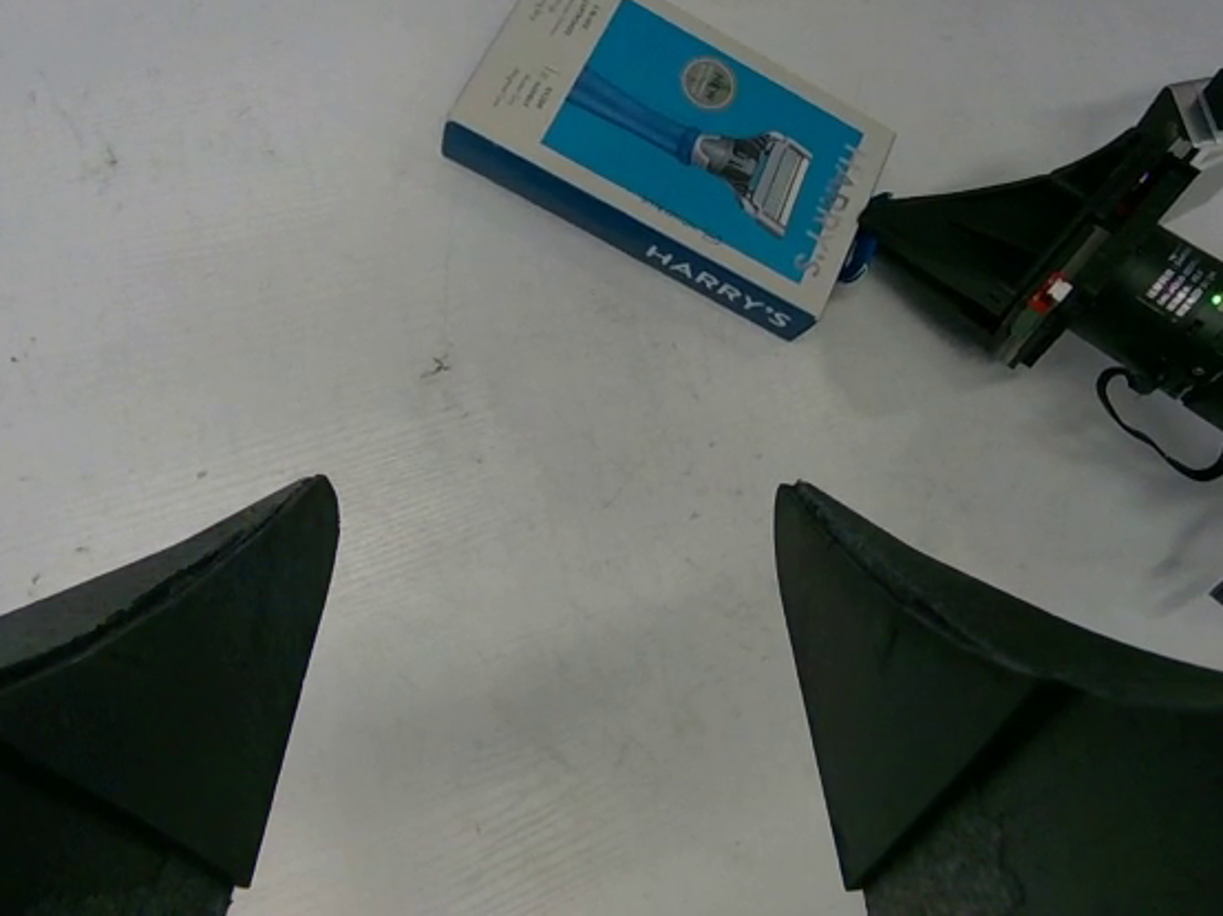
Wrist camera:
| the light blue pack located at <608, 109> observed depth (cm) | 39.1 |
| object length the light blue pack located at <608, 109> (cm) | 18.4 |
